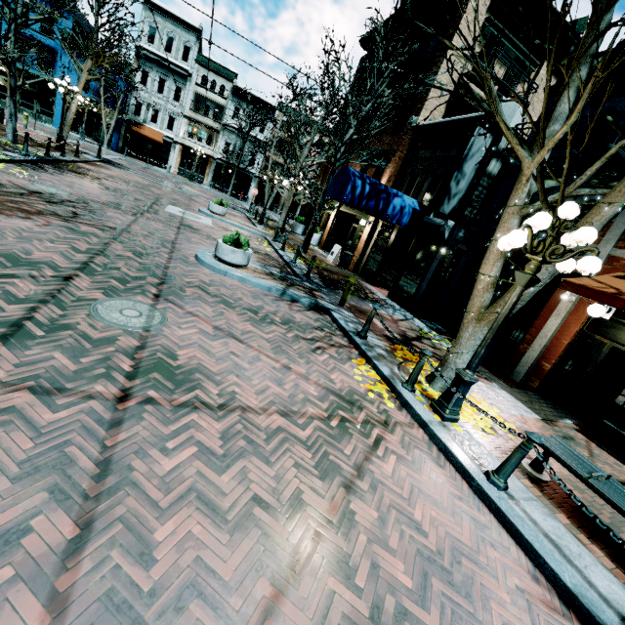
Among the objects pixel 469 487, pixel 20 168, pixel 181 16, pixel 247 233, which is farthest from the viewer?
pixel 181 16

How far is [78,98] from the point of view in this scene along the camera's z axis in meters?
16.4

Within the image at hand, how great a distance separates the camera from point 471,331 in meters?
5.92

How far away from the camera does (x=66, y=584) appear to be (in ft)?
6.00

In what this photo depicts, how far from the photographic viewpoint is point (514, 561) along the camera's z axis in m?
3.24

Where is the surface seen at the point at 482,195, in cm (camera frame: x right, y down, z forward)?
(613, -420, 1124)

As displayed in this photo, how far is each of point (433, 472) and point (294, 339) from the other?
332 cm

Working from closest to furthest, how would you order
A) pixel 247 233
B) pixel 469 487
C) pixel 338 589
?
pixel 338 589
pixel 469 487
pixel 247 233

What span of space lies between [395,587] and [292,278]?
8637 mm

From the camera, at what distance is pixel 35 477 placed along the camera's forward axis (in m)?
2.28

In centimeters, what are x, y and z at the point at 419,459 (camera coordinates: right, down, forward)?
(144, 198, 421)

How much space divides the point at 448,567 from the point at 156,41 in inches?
1738

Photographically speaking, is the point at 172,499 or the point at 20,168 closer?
the point at 172,499

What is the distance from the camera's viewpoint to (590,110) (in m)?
9.35

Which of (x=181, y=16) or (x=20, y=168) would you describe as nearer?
(x=20, y=168)

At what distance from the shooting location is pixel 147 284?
604cm

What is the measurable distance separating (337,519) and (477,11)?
21.7 feet

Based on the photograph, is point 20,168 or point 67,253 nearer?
point 67,253

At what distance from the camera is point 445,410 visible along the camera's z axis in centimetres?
517

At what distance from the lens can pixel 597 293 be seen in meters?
6.58

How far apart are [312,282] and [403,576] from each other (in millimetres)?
8978

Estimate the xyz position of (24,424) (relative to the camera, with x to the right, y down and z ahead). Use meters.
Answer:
(-2.40, 0.93, 2.61)

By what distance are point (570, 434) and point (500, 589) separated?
226 inches
